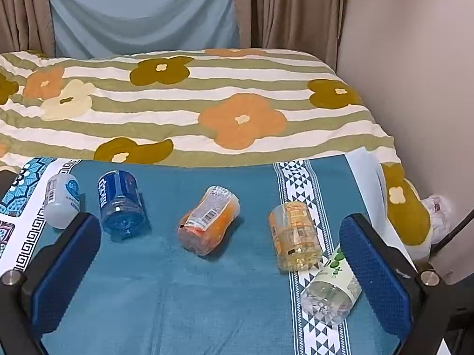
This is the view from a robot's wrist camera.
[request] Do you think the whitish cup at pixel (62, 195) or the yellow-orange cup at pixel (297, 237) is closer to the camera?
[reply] The yellow-orange cup
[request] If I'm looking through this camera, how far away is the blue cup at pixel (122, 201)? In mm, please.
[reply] 377 millimeters
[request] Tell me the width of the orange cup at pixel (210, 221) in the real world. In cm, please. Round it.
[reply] 5 centimeters
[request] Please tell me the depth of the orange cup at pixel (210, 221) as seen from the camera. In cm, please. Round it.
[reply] 36 centimeters
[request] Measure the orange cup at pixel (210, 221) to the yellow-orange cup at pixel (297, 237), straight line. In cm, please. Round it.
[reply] 11 centimeters
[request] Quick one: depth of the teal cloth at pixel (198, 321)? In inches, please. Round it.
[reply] 12 inches
